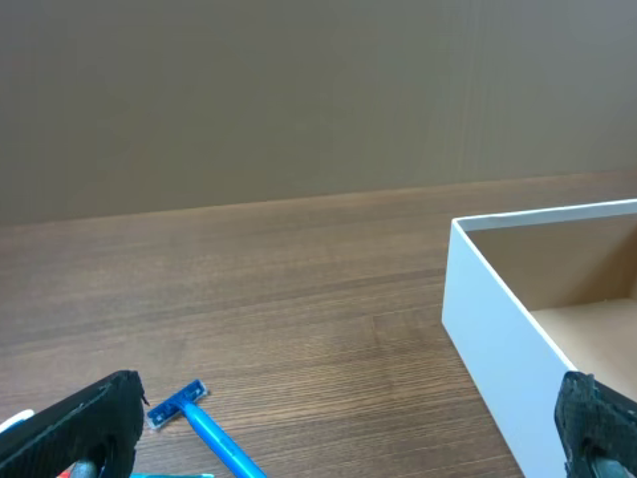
Operator: In camera terms, does the TCP go up or down to point at the blue razor?
Robot: In the picture, down.
Operator: The blue razor, left of the hand or right of it?
Robot: left
Operator: How far in front of the tool tip does the blue razor sit along the gripper's pointing direction, ignoring sideways offset?
Robot: Around 14.6 cm forward.
